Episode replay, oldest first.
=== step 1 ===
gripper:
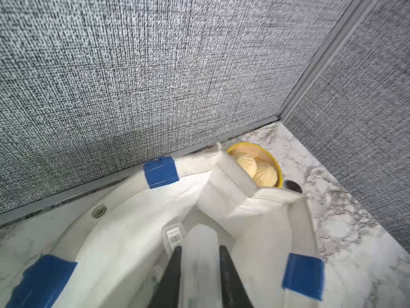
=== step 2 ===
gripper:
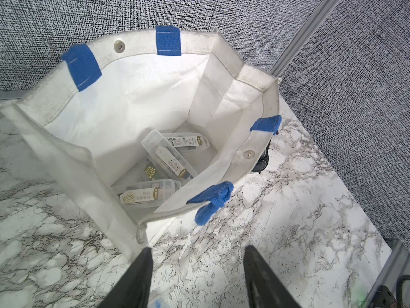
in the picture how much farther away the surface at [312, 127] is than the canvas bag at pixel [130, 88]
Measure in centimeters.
47.0
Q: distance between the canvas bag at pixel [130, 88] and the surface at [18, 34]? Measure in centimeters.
25.2
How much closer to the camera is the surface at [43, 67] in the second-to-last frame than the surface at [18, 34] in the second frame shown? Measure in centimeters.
8.6
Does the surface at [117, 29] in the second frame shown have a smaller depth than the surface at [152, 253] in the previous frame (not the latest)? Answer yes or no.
no
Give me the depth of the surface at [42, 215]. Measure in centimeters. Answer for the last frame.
26.5
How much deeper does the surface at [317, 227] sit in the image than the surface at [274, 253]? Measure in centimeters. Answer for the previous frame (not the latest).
25.9
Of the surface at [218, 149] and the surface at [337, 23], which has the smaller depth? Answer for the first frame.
surface at [218, 149]
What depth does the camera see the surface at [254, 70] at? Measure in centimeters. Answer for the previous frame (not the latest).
47.8
